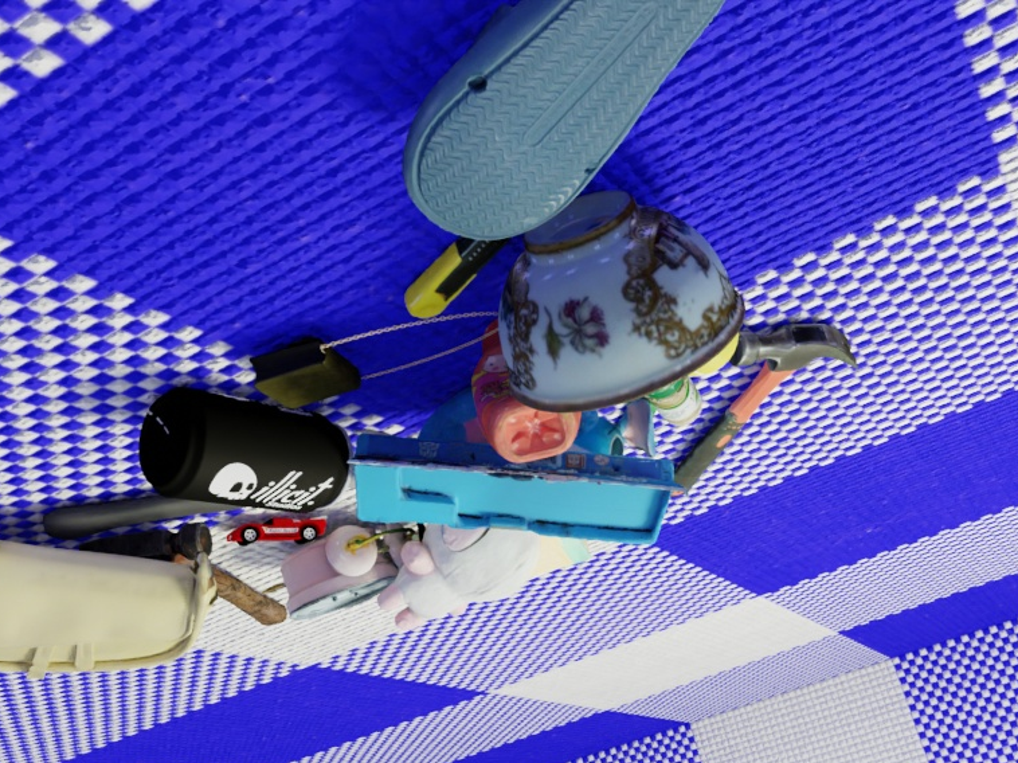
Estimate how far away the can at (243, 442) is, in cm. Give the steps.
Edge pixels: (139, 438), (348, 463)
Actual size ≈ 15.8 cm
Apparent size = √((348 − 139)² + (463 − 438)²) = 210 px
Focal length ≈ 1230 px
Distance from the camera = focal length × actual size / apparent size = 1230 × 15.8 / 210 = 92.5 cm
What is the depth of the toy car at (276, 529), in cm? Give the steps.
Edge pixels: (229, 532), (326, 529)
Actual size ≈ 9.1 cm
Apparent size = √((326 − 229)² + (532 − 529)²) = 97 px
Distance from the camera = focal length × actual size / apparent size = 1230 × 9.1 / 97 = 115.4 cm
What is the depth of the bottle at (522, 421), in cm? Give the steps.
Edge pixels: (482, 338), (575, 440)
Actual size ≈ 9.7 cm
Apparent size = √((575 − 482)² + (440 − 338)²) = 138 px
Distance from the camera = focal length × actual size / apparent size = 1230 × 9.7 / 138 = 86.5 cm
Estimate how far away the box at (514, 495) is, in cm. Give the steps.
Edge pixels: (352, 475), (669, 503)
Actual size ≈ 24.0 cm
Apparent size = √((669 − 352)² + (503 − 475)²) = 318 px
Distance from the camera = focal length × actual size / apparent size = 1230 × 24.0 / 318 = 92.8 cm
